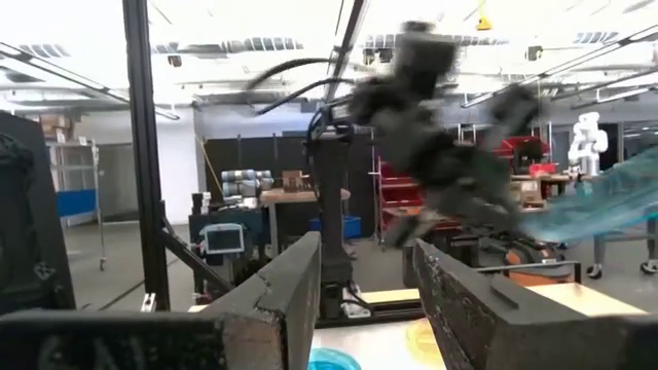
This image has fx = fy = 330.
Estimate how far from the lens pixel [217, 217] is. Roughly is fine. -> about 263cm
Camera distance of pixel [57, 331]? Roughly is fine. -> about 4cm
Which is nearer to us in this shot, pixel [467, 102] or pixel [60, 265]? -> pixel [60, 265]
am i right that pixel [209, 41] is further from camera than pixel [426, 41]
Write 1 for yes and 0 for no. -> 1
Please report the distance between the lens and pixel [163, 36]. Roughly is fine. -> about 374cm
